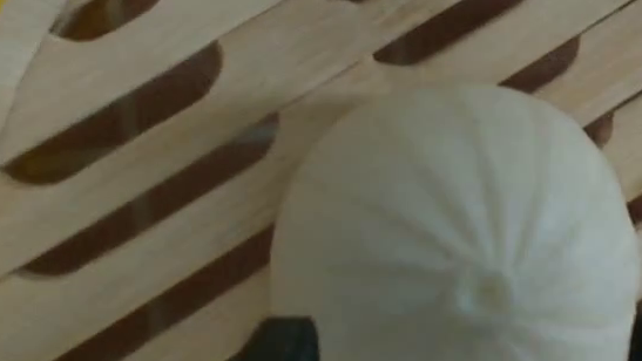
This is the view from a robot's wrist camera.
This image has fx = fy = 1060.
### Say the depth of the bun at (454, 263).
12.4 centimeters.

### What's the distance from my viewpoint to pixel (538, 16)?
It's about 16.6 centimeters away.

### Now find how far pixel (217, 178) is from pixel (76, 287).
roughly 2.5 centimeters

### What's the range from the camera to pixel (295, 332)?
Close to 10.9 centimeters.

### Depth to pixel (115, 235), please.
That's 16.2 centimeters.

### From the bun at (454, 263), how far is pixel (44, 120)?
My estimate is 6.7 centimeters.

